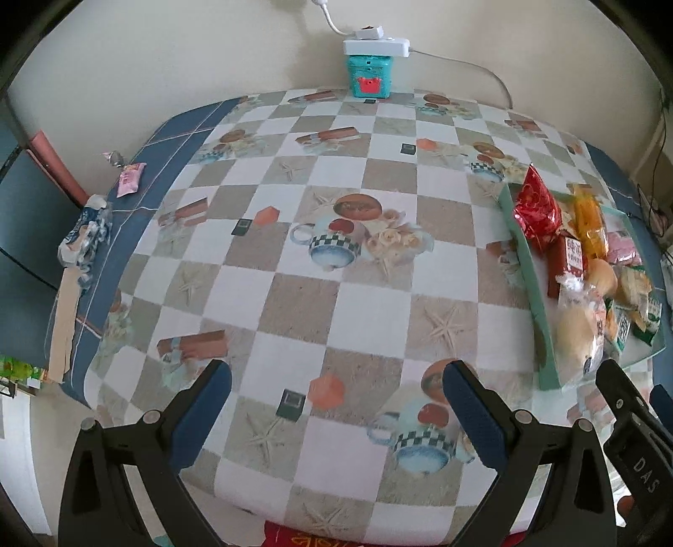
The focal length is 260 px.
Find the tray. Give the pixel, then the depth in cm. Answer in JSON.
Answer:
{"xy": [526, 253], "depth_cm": 20.1}

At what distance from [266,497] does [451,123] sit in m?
0.539

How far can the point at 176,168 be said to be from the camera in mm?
366

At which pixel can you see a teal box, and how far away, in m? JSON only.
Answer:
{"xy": [370, 76], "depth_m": 0.337}

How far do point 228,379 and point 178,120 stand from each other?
0.718m

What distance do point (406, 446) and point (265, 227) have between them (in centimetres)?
25.5

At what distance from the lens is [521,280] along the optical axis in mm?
215

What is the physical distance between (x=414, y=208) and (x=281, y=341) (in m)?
0.195

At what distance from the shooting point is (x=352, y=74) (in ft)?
1.132

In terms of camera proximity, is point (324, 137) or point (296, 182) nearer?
point (296, 182)

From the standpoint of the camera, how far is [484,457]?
0.063m

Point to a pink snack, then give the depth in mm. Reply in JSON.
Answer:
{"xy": [131, 179], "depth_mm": 347}

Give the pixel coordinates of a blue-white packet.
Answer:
[86,236]

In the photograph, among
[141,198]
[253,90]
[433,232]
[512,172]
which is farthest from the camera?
[253,90]

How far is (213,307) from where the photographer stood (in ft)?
0.791

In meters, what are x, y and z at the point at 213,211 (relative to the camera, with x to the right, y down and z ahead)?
(-0.159, -0.101, 0.299)

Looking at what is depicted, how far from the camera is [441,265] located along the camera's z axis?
233 millimetres

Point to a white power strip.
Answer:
[377,45]

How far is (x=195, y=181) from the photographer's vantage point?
335 millimetres

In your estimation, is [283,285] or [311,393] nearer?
[311,393]

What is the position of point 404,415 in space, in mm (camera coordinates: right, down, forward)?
(54, 99, 179)

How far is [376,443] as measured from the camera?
0.555 feet
